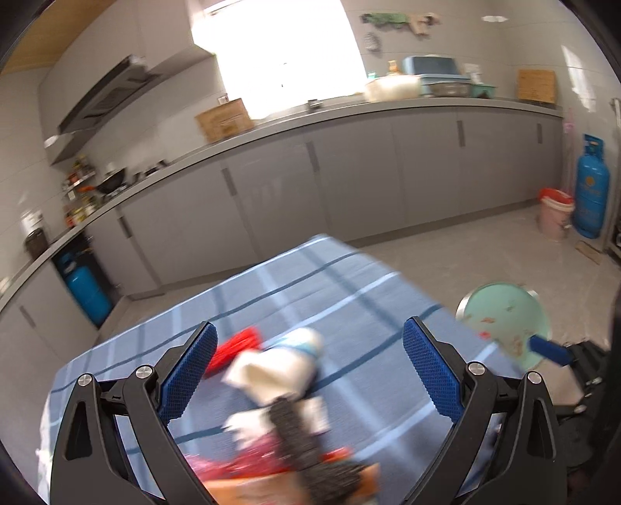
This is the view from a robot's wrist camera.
Q1. Is the point at x=214, y=84 farther from the camera than the point at x=421, y=272? Reply YES or NO.
A1. YES.

Q2. Is the point at x=177, y=198 farther from the camera than the point at x=280, y=97? Reply YES or NO.
A2. NO.

Q3. Quick one: depth of the point at x=247, y=59 (cm)?
A3. 121 centimetres.

Q4. From the camera, how far is the point at x=345, y=75 (cm)?
A4. 130 centimetres.

Q5. What depth does the camera see the point at x=359, y=242 at (cm)?
A5. 136 centimetres.

Q6. how far away is the point at x=345, y=75 from the point at x=177, y=198
(Unit: cm)
A6. 135 centimetres.

